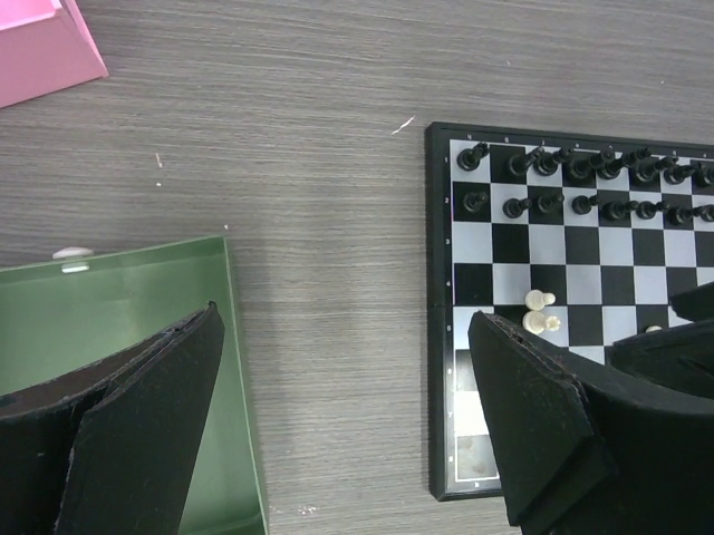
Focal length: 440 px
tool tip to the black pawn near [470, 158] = 22.1 centimetres
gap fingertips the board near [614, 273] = 29.4 centimetres
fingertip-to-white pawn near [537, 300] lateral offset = right: 14.0 centimetres
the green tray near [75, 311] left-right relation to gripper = left
